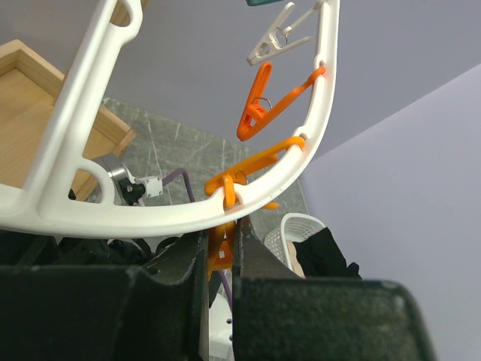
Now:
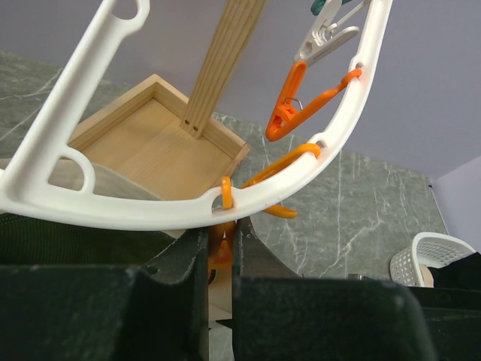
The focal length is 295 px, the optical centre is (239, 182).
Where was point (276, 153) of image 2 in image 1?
[162, 140]
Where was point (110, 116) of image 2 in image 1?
out of view
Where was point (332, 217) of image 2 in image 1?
hidden
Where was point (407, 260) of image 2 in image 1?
[277, 237]
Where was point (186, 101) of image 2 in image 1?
[60, 77]
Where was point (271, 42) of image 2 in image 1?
[159, 28]
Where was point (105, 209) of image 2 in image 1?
moved
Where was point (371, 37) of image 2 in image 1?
moved
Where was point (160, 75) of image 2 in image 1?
[24, 42]
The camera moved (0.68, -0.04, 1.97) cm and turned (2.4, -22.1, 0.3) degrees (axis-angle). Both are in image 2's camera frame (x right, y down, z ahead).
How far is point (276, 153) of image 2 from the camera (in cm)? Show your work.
Match in image 1: (162, 140)
Lens distortion: small
Without the rotation = (162, 140) rotated by (-2.4, 22.1, -0.3) degrees = (278, 154)
Disparity in x = 278 − 276 = 2 px, too small to triangulate
Depth by eye ≈ 67.4 cm
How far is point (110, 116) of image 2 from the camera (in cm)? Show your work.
Match in image 1: out of view, so can't triangulate
Depth by eye ≈ 48.8 cm
